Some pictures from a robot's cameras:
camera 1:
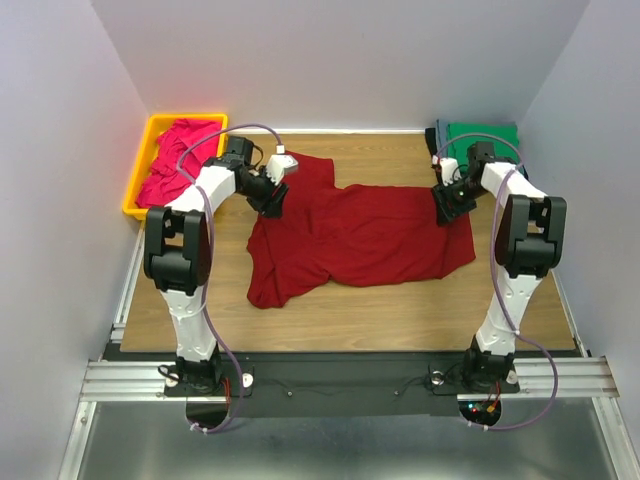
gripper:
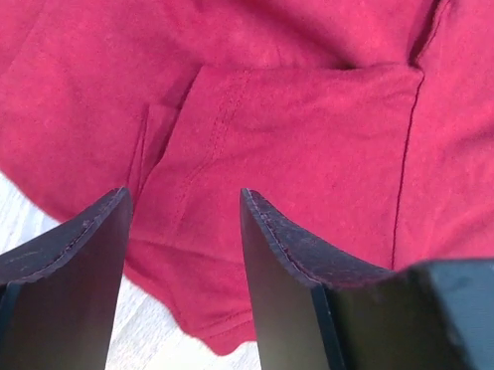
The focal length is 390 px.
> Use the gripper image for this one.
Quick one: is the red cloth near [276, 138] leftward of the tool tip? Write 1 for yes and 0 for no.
0
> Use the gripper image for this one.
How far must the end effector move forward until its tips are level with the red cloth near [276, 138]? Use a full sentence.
Moving straight along its axis, the tool tip reaches the level of the red cloth near [276, 138] after 2.2 inches.
